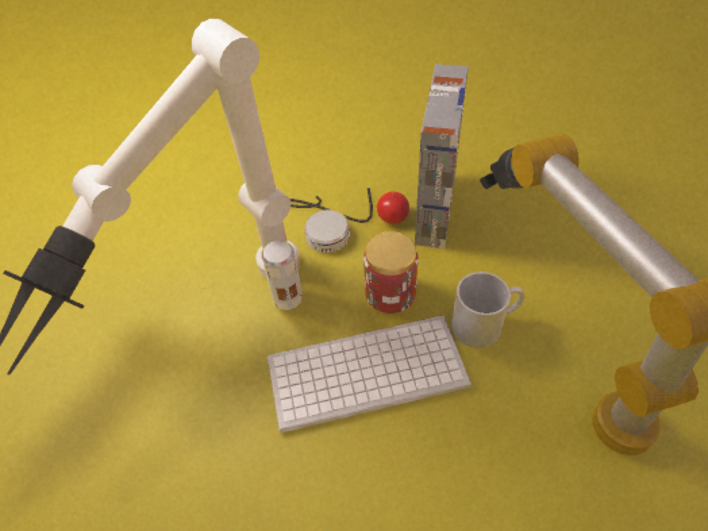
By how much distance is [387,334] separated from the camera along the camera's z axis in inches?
38.36

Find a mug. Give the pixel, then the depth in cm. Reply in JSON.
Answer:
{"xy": [484, 300], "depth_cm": 99.2}

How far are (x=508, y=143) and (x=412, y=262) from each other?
48.8 cm

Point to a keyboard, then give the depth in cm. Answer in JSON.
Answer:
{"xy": [365, 373], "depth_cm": 92.9}

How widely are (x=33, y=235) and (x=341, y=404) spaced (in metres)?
0.729

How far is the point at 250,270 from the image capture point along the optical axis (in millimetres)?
1085

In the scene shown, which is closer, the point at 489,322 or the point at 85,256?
the point at 85,256

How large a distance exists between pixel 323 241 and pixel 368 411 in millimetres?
327

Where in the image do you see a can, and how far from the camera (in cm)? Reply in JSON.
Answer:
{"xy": [327, 231], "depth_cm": 109.0}

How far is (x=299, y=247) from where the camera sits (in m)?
1.114

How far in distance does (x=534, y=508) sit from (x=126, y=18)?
64.31 inches

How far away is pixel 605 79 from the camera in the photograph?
1.393 meters

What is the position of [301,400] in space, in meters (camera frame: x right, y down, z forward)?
(-0.080, 0.207, 0.906)

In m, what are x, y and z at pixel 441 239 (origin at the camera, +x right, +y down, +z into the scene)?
(0.160, -0.047, 1.078)

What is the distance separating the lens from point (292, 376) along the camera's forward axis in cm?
93.1

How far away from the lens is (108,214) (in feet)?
2.772

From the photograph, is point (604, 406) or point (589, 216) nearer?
point (589, 216)

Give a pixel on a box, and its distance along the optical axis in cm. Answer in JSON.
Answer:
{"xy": [439, 154], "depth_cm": 91.9}

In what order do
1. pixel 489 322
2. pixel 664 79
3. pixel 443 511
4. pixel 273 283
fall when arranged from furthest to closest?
1. pixel 664 79
2. pixel 273 283
3. pixel 489 322
4. pixel 443 511

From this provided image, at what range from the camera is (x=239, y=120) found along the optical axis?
0.792 metres

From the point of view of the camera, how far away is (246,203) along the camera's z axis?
3.085 feet
